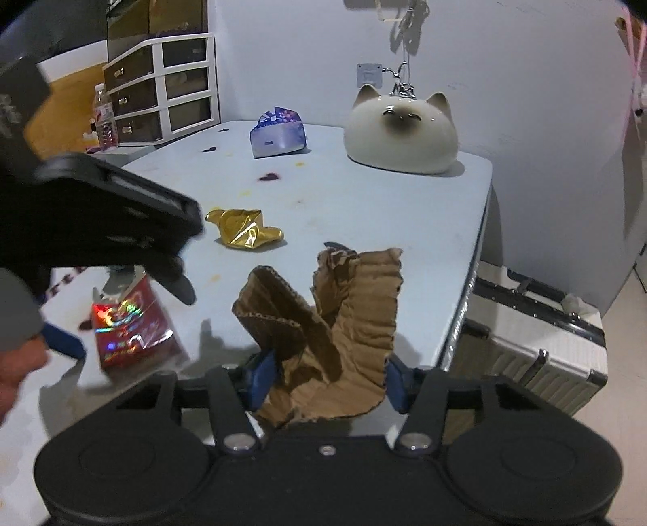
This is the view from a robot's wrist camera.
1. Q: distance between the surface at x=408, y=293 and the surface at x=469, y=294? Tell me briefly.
Straight-line distance, the surface at x=408, y=293 to the surface at x=469, y=294: 5.1 centimetres.
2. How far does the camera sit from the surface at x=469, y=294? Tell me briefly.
The camera is separated from the surface at x=469, y=294 by 21.9 centimetres.
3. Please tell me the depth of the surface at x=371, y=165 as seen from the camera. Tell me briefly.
The camera sees the surface at x=371, y=165 at a depth of 41.5 centimetres.
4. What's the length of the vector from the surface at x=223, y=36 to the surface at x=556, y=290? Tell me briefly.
distance from the surface at x=223, y=36 to the surface at x=556, y=290 is roughly 103.7 centimetres
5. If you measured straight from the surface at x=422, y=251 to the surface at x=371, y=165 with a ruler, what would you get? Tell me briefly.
The 3D distance between the surface at x=422, y=251 and the surface at x=371, y=165 comes to 21.1 centimetres.
